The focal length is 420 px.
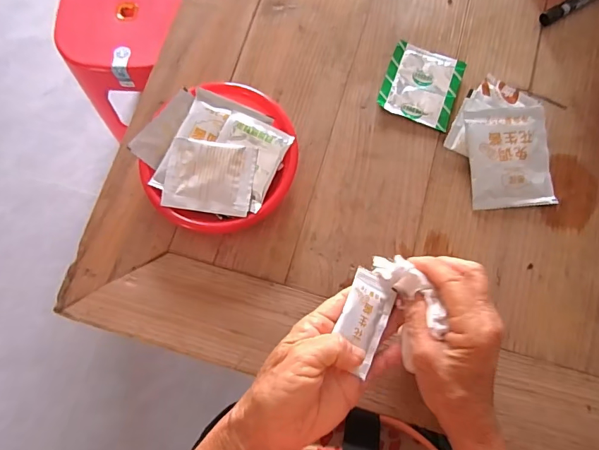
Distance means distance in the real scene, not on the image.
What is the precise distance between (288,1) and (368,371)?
0.380 m

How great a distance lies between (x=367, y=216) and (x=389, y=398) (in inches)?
6.33

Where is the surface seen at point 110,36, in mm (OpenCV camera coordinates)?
(-400, -405, 932)

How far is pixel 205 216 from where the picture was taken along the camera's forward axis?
396 mm

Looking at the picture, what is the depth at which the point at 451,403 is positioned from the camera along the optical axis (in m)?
0.282

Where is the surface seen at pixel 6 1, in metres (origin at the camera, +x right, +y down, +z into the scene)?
(-0.983, -0.758, 1.501)

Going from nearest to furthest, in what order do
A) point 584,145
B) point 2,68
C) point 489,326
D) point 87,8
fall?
point 489,326 < point 584,145 < point 87,8 < point 2,68

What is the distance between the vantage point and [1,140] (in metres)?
1.356

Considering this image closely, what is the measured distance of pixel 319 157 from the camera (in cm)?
41.3

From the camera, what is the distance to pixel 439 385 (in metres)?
0.286

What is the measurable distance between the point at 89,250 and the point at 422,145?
331 mm

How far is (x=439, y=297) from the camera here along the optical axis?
0.304m

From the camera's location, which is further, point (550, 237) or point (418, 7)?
point (418, 7)

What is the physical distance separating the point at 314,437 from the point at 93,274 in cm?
25.0

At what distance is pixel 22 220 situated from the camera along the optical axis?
4.318 ft

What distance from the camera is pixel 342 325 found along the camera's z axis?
0.323m

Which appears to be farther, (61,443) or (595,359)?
(61,443)

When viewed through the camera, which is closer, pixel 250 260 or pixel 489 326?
pixel 489 326

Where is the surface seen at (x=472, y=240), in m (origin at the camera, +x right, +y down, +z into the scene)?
(0.163, 0.014, 0.386)

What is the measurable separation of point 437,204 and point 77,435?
47.16 inches

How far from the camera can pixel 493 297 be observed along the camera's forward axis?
0.376 m

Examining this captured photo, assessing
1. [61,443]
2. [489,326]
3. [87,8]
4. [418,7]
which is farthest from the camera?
[61,443]

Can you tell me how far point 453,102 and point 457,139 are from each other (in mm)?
42
